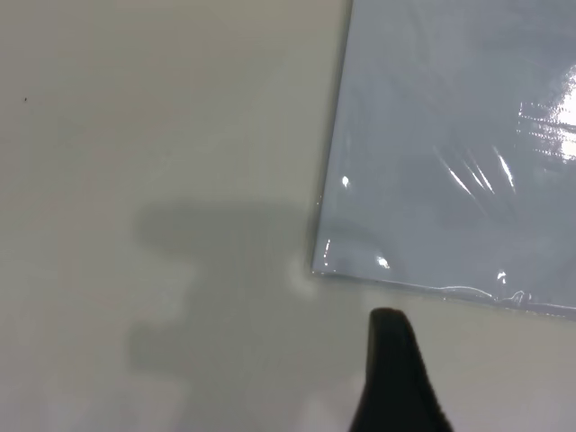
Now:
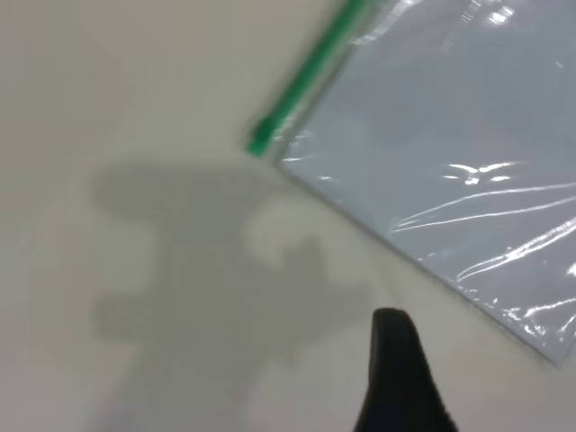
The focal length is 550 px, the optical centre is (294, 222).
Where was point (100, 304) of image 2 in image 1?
[121, 373]
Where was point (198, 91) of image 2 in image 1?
[264, 190]
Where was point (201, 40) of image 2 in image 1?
[277, 145]
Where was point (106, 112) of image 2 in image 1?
[175, 192]
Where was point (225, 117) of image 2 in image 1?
[283, 219]
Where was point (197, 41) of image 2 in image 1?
[274, 145]
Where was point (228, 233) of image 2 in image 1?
[260, 330]
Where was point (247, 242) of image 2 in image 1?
[276, 343]
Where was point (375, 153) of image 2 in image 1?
[421, 284]
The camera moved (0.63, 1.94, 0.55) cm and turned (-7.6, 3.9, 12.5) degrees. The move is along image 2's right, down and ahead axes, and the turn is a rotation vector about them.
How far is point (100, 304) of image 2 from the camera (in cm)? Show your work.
In image 1: (121, 373)
Lens distortion: small
Corrected for the turn = (121, 373) rotated by (7.6, -3.9, -12.5) degrees = (114, 337)
Disparity in y = 337 − 304 = 33 px
Pixels from centre = 337 − 222 = 115 px
Depth = (focal length × move down − pixels from centre × move ahead) / disparity = (550 × 1.94 − 115 × 0.55) / 33 = (1067 − 63.25) / 33 = 1003.75 / 33 = 30.4 cm
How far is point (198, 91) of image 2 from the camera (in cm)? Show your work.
In image 1: (264, 190)
Lens distortion: small
Corrected for the turn = (264, 190) rotated by (7.6, -3.9, -12.5) degrees = (211, 128)
Disparity in y = 128 − 91 = 37 px
Pixels from centre = 128 − 222 = -94 px
Depth = (focal length × move down − pixels from centre × move ahead) / disparity = (550 × 1.94 − (-94) × 0.55) / 37 = (1067 − (-51.7)) / 37 = 1118.7 / 37 = 30.2 cm
